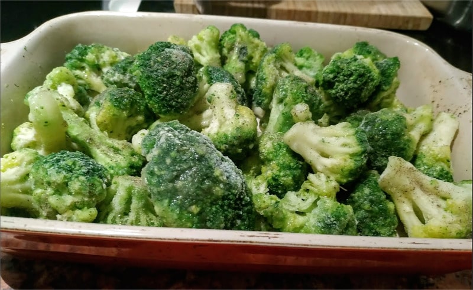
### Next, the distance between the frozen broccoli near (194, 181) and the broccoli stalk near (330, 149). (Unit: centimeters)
8.3 centimeters

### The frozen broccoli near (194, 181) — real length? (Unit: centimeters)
7.0 centimeters

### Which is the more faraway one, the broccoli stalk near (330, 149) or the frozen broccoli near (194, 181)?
the broccoli stalk

